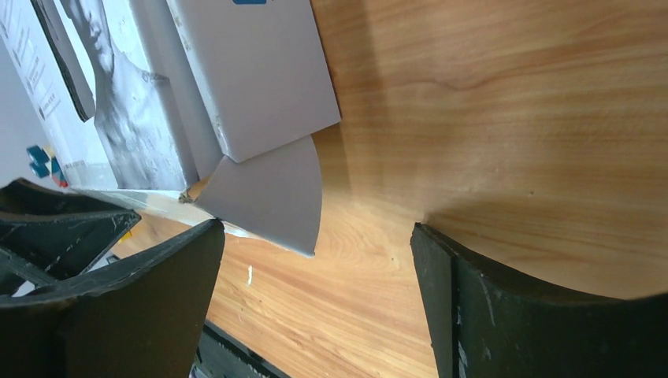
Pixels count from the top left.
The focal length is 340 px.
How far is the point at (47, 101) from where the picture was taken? The depth is 0.223 metres.
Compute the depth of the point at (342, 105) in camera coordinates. Somewhere near 0.153 metres.
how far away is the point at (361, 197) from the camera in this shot The camera is 0.167 metres from the point at (361, 197).
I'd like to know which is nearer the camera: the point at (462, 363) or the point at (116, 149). Should be the point at (462, 363).
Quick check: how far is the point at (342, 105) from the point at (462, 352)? Roughly 0.107 metres.
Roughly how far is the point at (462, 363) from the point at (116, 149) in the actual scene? Somewhere around 0.165 metres.
